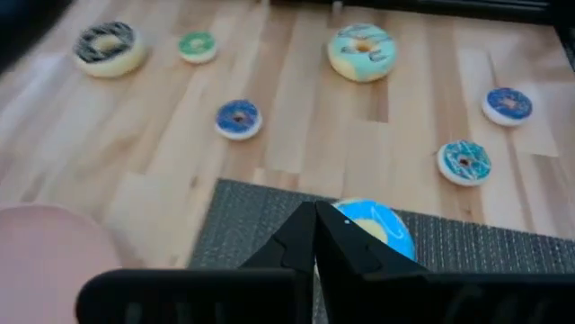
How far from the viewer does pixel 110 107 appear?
1.105 feet

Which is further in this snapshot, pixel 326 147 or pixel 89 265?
pixel 326 147

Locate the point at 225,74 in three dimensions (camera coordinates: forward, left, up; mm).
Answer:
(364, 80, 114)

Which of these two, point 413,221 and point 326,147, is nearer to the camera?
point 413,221

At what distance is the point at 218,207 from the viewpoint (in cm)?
27.4

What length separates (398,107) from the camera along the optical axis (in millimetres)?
335

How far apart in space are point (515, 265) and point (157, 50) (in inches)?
18.16

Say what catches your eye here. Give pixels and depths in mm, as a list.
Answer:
- large teal donut (362,64): 336 mm

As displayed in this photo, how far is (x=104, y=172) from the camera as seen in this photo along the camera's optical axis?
0.29m

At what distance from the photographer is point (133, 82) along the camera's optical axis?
0.36 m

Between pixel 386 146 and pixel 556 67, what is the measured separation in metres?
0.27

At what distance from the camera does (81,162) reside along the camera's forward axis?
0.30 m

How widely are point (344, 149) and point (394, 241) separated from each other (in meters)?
0.11

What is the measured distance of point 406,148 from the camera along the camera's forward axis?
0.31 metres

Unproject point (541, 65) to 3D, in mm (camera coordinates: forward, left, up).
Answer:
(372, -325, 129)

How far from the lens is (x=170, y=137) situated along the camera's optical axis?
1.033ft

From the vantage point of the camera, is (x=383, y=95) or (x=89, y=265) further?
(x=383, y=95)

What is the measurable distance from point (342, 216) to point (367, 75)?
28.8 cm
